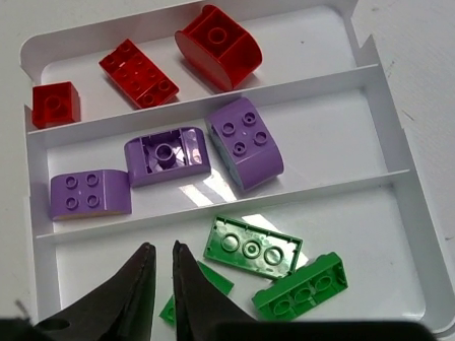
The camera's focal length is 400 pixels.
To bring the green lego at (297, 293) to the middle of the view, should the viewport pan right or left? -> right
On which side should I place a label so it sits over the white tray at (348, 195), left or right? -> right
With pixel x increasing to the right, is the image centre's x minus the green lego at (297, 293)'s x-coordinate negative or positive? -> negative
